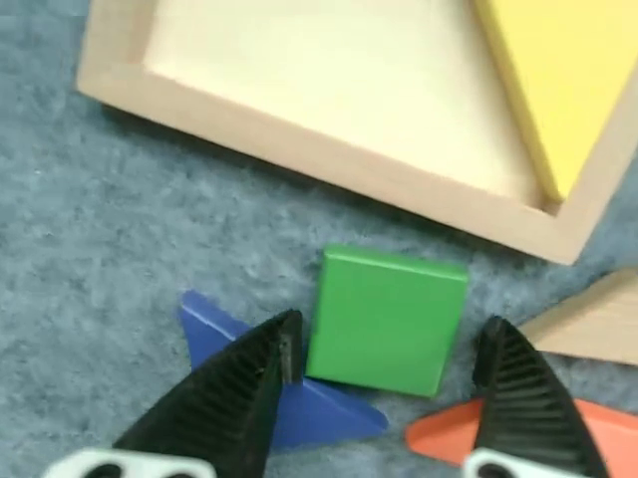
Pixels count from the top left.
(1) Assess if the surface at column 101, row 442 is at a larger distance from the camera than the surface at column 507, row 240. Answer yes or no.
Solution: Yes
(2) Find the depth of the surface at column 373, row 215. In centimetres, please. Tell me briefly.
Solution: 11.6 cm or so.
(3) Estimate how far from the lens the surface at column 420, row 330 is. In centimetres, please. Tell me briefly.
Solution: The surface at column 420, row 330 sits about 11.2 cm away.
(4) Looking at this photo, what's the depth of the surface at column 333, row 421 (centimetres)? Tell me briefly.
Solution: Approximately 12.2 cm.
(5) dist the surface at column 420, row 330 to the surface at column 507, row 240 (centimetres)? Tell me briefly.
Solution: They're about 3.0 cm apart.
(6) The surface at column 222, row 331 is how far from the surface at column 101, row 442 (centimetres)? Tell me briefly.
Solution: Somewhere around 6.2 cm.
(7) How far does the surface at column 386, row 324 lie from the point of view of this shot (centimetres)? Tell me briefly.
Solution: It's about 11.2 cm away.
